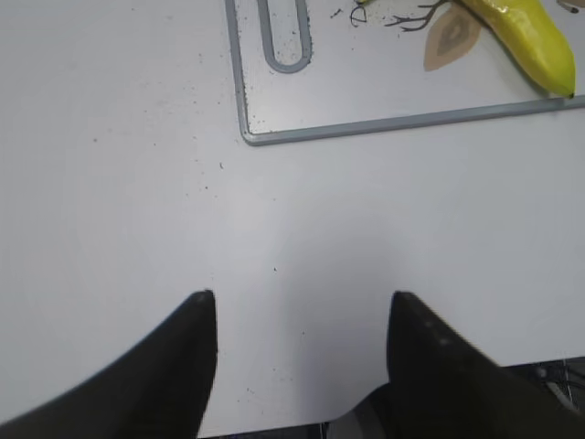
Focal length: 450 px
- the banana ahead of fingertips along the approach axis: 0.275 m.
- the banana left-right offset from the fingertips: Right: 0.170 m.
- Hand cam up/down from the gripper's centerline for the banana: Up.
